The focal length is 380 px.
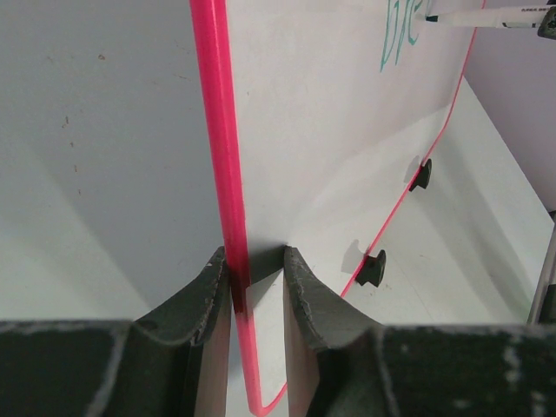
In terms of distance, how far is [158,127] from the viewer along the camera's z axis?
256mm

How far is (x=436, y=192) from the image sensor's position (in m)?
0.452

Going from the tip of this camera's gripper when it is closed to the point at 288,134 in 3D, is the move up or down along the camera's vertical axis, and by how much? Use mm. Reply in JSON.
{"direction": "up", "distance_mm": 43}

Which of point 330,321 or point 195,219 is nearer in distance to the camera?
point 330,321

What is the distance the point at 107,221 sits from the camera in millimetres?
214

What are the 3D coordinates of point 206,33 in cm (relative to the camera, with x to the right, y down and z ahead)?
(-1.5, -3.6, 7.6)

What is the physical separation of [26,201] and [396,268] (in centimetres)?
30.3

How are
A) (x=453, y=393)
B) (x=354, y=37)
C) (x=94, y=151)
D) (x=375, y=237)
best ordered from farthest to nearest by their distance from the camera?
(x=375, y=237) → (x=94, y=151) → (x=354, y=37) → (x=453, y=393)

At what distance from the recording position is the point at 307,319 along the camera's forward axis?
0.255 ft

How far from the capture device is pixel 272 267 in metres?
0.143

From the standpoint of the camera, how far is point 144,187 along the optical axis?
235 mm

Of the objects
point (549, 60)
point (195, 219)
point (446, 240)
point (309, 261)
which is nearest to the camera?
point (309, 261)

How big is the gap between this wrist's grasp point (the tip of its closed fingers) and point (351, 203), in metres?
0.081

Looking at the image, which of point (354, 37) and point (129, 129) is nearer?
point (354, 37)

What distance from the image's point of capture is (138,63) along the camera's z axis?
263mm

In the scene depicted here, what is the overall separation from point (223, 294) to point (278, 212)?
0.045m

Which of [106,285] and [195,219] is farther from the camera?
[195,219]

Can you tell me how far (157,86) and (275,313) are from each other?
19.0cm

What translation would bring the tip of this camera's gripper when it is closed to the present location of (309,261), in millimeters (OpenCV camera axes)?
(22, 6, 32)

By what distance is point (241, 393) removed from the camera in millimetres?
228

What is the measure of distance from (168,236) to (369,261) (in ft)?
0.532

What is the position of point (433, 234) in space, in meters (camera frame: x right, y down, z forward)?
(0.170, 0.029, 0.415)

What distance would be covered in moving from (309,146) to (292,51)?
3.9cm

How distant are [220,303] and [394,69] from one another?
0.158 meters

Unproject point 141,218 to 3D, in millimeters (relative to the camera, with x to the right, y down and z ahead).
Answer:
(-84, 6, 227)

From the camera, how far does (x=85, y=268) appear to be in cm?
19.9

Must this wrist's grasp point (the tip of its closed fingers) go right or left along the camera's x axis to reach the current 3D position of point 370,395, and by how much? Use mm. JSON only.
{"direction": "right", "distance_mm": 16}
